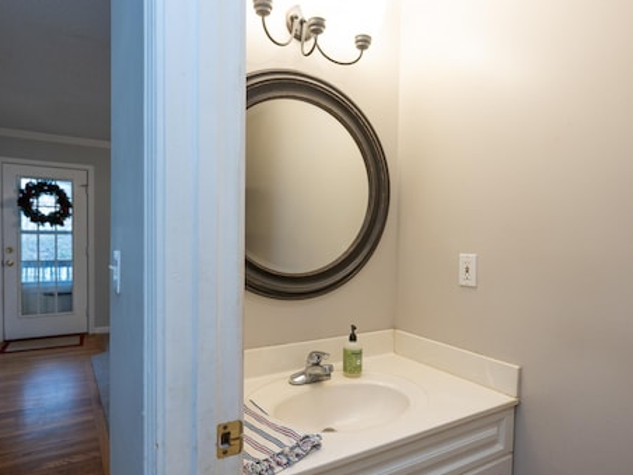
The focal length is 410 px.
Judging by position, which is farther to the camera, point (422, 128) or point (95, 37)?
point (95, 37)

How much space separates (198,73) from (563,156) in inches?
39.7

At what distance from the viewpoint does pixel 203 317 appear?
0.58 meters

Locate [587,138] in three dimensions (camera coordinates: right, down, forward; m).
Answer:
(0.71, -0.26, 1.07)

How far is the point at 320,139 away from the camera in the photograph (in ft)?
4.74

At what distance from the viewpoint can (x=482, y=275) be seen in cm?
134

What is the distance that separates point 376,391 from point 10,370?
3497mm

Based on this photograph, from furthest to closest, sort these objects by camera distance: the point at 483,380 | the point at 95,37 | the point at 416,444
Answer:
the point at 95,37 > the point at 483,380 > the point at 416,444

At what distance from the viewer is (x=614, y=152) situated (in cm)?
102

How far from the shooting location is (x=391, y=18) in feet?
5.22

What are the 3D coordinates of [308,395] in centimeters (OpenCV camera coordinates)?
(-2, 49, 131)

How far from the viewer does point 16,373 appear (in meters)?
3.41

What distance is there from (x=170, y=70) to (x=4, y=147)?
470 cm

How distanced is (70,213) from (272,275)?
404cm

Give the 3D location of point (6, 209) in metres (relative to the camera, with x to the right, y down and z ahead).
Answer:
(-3.15, -0.29, 4.18)

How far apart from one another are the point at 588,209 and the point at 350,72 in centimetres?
89

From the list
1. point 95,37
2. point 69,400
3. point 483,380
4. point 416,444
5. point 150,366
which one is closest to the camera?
point 150,366

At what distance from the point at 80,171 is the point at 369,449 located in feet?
15.4

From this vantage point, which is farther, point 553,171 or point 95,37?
point 95,37

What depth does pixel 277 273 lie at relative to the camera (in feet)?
4.49

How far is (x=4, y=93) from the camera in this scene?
3077 mm

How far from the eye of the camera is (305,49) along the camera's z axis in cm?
138

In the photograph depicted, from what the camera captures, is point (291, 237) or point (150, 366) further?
point (291, 237)
